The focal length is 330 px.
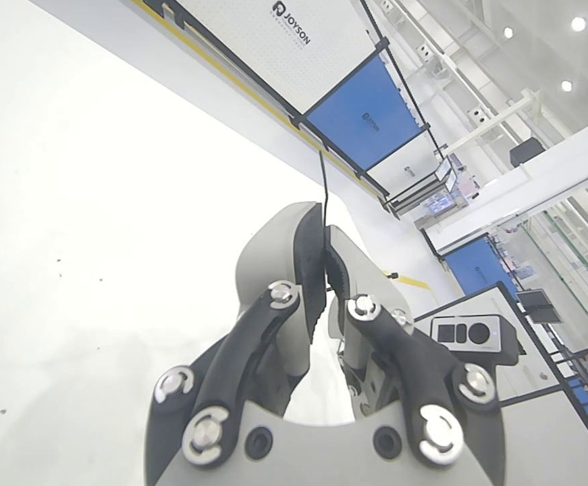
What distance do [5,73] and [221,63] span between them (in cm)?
214.4

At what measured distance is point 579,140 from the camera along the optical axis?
263.3cm

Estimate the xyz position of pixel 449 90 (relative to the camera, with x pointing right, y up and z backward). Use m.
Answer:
(2.523, 2.482, -4.629)

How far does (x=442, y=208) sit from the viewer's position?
3.588 m

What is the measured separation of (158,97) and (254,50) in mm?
2024

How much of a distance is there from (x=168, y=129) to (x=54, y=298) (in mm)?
257

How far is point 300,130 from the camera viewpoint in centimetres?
275.4

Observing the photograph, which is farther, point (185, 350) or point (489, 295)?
point (489, 295)

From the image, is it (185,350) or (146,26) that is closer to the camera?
(185,350)

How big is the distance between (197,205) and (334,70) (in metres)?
2.349

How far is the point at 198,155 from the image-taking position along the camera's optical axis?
42.5cm

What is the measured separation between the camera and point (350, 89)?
2.444m

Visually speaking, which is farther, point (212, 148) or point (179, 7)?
point (179, 7)

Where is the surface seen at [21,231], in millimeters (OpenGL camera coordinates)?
(-186, 8, -224)

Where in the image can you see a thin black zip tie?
[325, 194]

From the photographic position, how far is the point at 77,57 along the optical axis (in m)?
0.341

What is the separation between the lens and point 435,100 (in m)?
4.685

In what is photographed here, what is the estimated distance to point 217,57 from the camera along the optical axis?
2.086 meters
